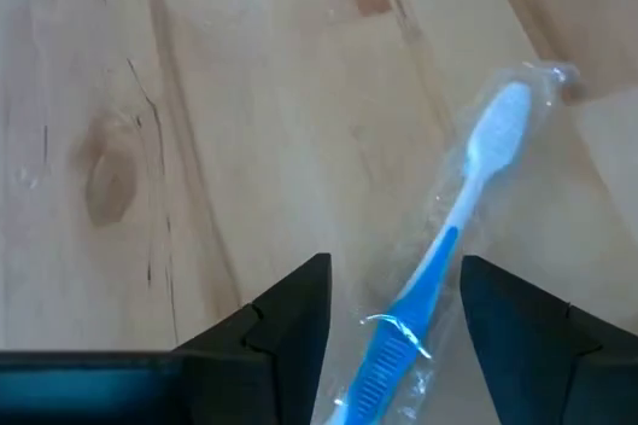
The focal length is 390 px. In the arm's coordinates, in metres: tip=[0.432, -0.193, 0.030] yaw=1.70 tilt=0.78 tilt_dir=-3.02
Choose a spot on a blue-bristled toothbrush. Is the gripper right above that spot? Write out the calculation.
Blue-bristled toothbrush: pixel (501, 124)
Going straight down, the gripper lands at: (394, 287)
Gap right in the picture ~ 0.037 m
Gap up in the picture ~ 0.053 m
Picture right, in the arm's axes = (cos(yaw), sin(yaw)) = (cos(1.70), sin(1.70)) = (-0.129, 0.992)
Picture up, in the arm's axes = (-sin(yaw), cos(yaw)) = (-0.992, -0.129)
Move = gap right * picture right + gap up * picture up = 0.037 * (-0.129, 0.992) + 0.053 * (-0.992, -0.129) = (-0.057, 0.030) m
Goal = tip + move = (0.432, -0.193) + (-0.057, 0.030) = (0.375, -0.163) m
Distance to move = sqrt((-0.057)**2 + 0.030**2) = 0.064 m
Lined up (within 0.02 m)? 0.064 >= 0.02, so no
